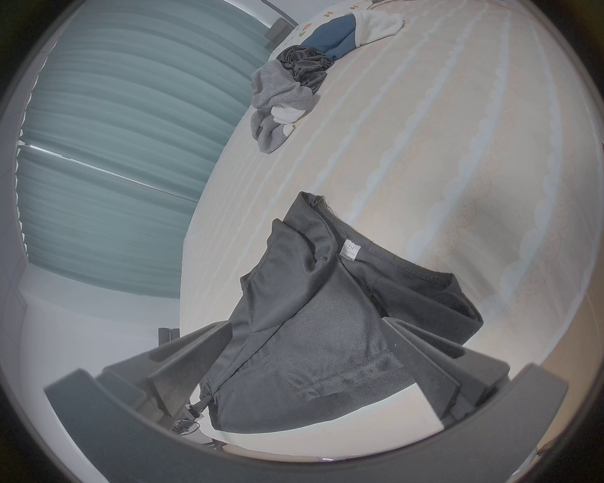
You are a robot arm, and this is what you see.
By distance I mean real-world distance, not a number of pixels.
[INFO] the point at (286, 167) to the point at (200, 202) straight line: 106.3cm
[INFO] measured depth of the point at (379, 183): 15.5cm
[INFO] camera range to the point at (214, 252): 48.5cm
